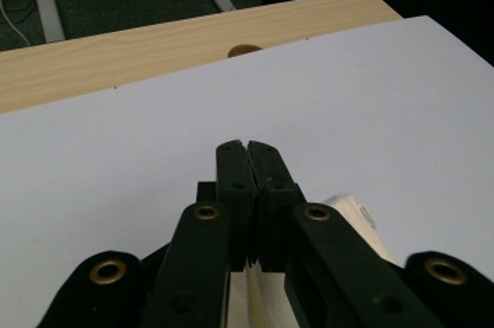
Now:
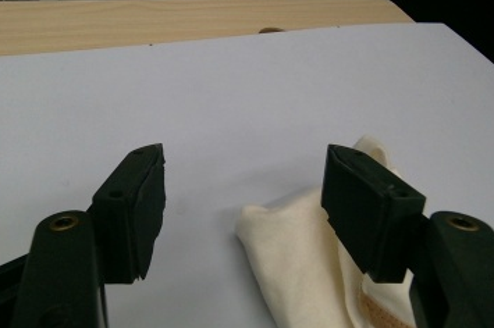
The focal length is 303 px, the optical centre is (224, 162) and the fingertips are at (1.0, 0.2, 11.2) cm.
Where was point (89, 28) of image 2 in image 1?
[62, 72]
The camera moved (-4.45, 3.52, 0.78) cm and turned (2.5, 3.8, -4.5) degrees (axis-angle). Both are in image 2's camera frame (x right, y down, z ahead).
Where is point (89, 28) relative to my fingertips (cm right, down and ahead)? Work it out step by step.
In image 1: (62, 72)
Lens distortion: small
Corrected for the turn = (62, 72) rotated by (-2.5, -3.8, 4.5) degrees = (45, 70)
Shift in x = 45 - 89 = -44 px
Pixels from centre = 45 - 224 = -179 px
Depth = (focal length * move right - pixels from centre * move ahead) / shift = (303 * (-4.45) - (-179) * 0.78) / (-44) = (-1348.35 - (-139.62)) / (-44) = -1208.73 / (-44) = 27.5 cm
Right of the camera = (x - centre x) * depth / focal length = (89 - 224) * 27.5 / 303 = -12.3 cm
Down from the camera = (y - centre y) * depth / focal length = (28 - 162) * 27.5 / 303 = -12.2 cm
Offset = (right, down, depth) - fingertips = (-12.3, -12.2, 27.5) - (1.0, 0.2, 11.2) = (-13.3, -12.4, 16.3) cm
Between the fingers? no
